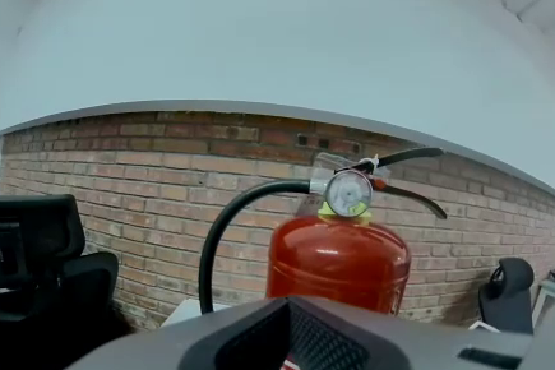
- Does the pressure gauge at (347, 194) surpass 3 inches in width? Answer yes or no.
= no
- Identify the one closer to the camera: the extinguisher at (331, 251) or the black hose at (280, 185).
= extinguisher
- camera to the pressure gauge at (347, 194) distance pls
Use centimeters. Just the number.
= 14.8
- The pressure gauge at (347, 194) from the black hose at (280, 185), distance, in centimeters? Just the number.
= 6.3
